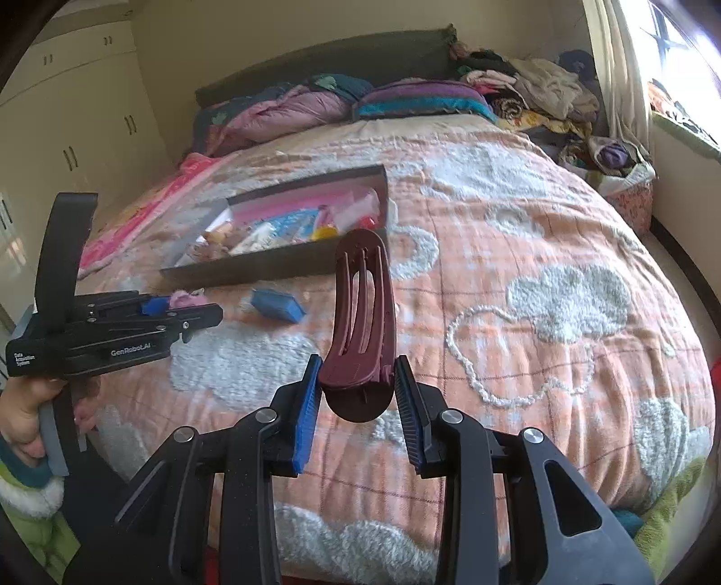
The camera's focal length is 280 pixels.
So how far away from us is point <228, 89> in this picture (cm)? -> 166.8 centimeters
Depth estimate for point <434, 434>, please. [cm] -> 7.0 centimeters
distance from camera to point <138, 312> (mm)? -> 181 millimeters
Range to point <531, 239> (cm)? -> 26.4 centimeters
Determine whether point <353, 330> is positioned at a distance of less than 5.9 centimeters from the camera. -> No
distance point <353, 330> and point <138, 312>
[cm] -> 19.2 centimeters
